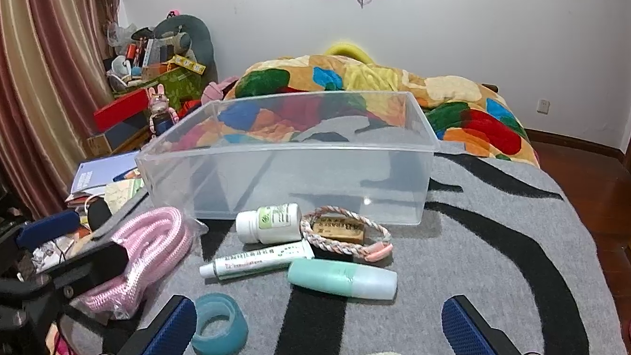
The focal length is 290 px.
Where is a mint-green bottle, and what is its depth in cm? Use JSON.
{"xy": [343, 279], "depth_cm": 18.0}
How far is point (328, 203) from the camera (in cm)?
23.2
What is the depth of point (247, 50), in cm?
162.3
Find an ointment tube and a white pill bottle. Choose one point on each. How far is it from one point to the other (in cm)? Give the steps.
Ointment tube: at (254, 265), depth: about 20.1 cm
White pill bottle: at (268, 223), depth: about 21.4 cm
Difference across the image: about 3.1 cm
Depth difference = 21.4 - 20.1 = 1.3 cm
Total distance = sqrt(difference across the image^2 + depth difference^2) = sqrt(3.1^2 + 1.3^2) = 3.4 cm
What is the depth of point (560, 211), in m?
0.217
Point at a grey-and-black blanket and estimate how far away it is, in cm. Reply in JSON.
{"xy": [489, 244], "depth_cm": 20.2}
